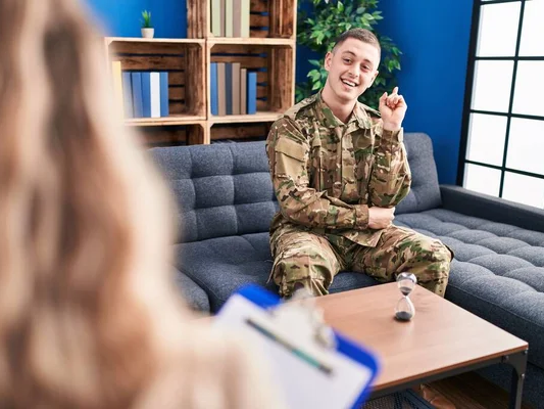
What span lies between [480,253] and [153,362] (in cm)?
230

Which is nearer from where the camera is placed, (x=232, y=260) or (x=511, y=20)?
(x=232, y=260)

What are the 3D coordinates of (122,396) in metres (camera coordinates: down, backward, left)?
(0.11, -0.35, 0.09)

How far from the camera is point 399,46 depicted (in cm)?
387

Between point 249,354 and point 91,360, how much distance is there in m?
0.10

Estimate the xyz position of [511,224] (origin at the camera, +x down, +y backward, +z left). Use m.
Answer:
(0.09, -2.87, -1.13)

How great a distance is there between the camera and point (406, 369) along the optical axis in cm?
139

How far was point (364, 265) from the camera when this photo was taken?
2277 mm

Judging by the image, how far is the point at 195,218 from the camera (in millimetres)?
2581

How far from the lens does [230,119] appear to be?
11.2 feet

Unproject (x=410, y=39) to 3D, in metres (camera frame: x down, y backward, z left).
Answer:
(-1.03, -3.77, -0.86)

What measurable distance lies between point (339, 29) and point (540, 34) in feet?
3.54

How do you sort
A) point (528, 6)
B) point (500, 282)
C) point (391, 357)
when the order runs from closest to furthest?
point (391, 357)
point (500, 282)
point (528, 6)

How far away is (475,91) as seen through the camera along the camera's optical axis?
3451mm

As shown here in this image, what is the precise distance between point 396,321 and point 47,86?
145cm

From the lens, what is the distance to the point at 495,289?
82.3 inches

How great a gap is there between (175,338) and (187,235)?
2.21 m

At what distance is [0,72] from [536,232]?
2.75 m

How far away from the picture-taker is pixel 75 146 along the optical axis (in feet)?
1.08

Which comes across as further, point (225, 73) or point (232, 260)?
point (225, 73)

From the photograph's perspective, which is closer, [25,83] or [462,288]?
[25,83]

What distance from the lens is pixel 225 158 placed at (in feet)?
8.73

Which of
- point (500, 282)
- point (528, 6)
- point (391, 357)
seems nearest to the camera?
point (391, 357)
